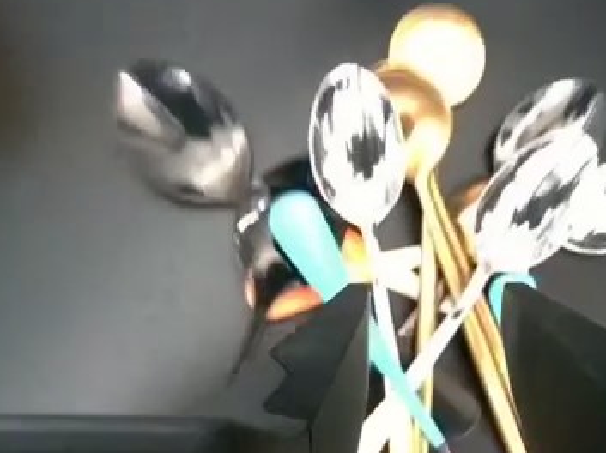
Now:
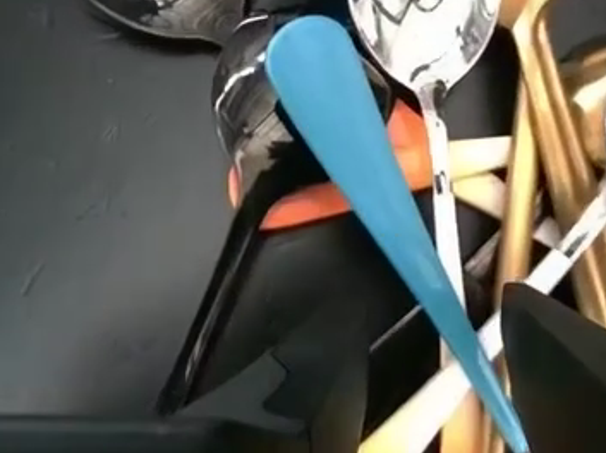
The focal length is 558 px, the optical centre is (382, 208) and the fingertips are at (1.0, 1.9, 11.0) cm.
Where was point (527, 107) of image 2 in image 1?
[427, 227]
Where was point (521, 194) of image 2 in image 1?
[428, 283]
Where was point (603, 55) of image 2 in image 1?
[476, 189]
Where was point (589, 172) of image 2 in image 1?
[468, 266]
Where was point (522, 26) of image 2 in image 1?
[420, 182]
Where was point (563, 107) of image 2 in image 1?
[449, 226]
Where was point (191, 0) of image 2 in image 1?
[218, 183]
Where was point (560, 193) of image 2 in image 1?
[451, 280]
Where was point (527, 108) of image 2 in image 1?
[427, 228]
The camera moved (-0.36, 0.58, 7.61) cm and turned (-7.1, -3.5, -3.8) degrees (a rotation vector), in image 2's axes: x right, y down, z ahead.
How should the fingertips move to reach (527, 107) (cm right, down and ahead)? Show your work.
In image 1: (427, 227)
Lens distortion: small
With the camera's turn undone = (427, 227) rotated by (7.1, 3.5, 3.8) degrees = (463, 162)
Shift in x = 463 - 527 = -64 px
Pixels from centre = 463 - 382 = 81 px
Depth = (focal length * move right - pixels from centre * move ahead) / shift = (558 * (-0.36) - 81 * 7.61) / (-64) = (-200.88 - 616.41) / (-64) = -817.29 / (-64) = 12.8 cm
Right of the camera = (x - centre x) * depth / focal length = (527 - 382) * 12.8 / 558 = 3.3 cm
Down from the camera = (y - centre y) * depth / focal length = (107 - 208) * 12.8 / 558 = -2.3 cm
From the fingertips = (right, down, depth) - fingertips = (3.3, -2.3, 12.8) - (1.0, 1.9, 11.0) = (2.3, -4.2, 1.8) cm
Between the fingers? no
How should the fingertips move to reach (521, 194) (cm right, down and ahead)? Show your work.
In image 1: (428, 283)
Lens distortion: small
With the camera's turn undone = (428, 283) rotated by (7.1, 3.5, 3.8) degrees = (459, 218)
Shift in x = 459 - 521 = -62 px
Pixels from centre = 459 - 382 = 77 px
Depth = (focal length * move right - pixels from centre * move ahead) / shift = (558 * (-0.36) - 77 * 7.61) / (-62) = (-200.88 - 585.97) / (-62) = -786.85 / (-62) = 12.7 cm
Right of the camera = (x - centre x) * depth / focal length = (521 - 382) * 12.7 / 558 = 3.2 cm
Down from the camera = (y - centre y) * depth / focal length = (194 - 208) * 12.7 / 558 = -0.3 cm
From the fingertips = (right, down, depth) - fingertips = (3.2, -0.3, 12.7) - (1.0, 1.9, 11.0) = (2.2, -2.2, 1.7) cm
Between the fingers? no
